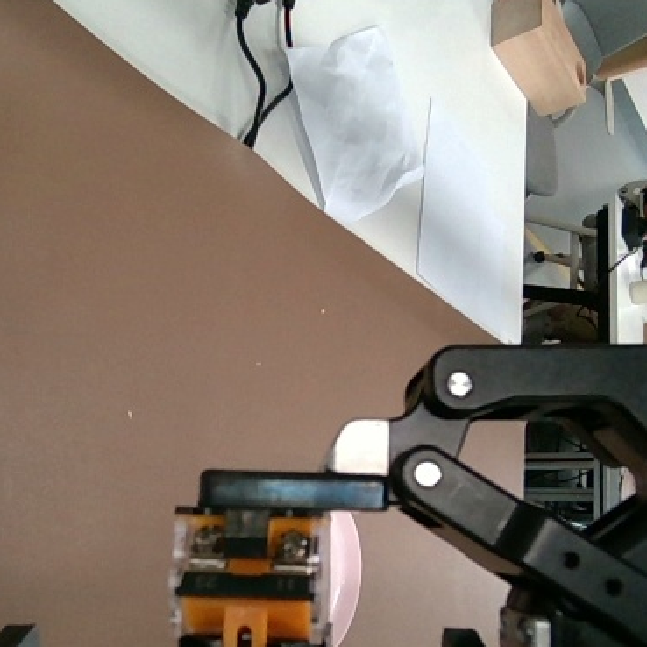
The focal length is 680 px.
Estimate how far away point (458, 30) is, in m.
1.103
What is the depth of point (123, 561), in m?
0.526
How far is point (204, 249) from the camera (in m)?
0.614
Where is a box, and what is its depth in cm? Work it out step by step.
Position in the image: (535, 49)
Edge pixels: (505, 68), (571, 36)
Apparent size = sqrt((571 - 505)**2 + (68 - 36)**2) = 73 px
Physical size ~ 13.8 cm
Depth = focal length * physical size / apparent size = 680 * 13.8 / 73 = 128.5 cm
